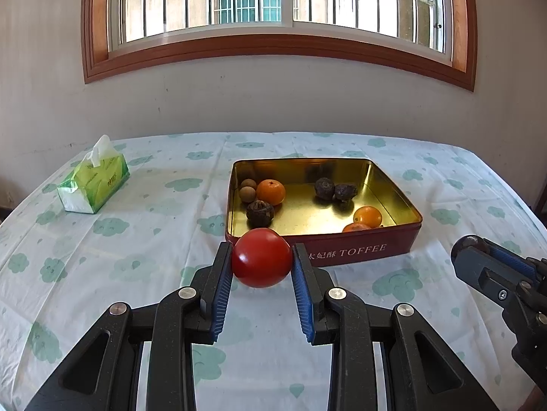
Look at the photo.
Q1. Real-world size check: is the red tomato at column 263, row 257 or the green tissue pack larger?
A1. The green tissue pack.

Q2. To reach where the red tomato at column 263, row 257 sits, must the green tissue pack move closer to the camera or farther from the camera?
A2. Closer.

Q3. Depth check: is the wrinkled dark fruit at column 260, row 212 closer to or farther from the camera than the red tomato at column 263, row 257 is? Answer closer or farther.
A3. Farther.

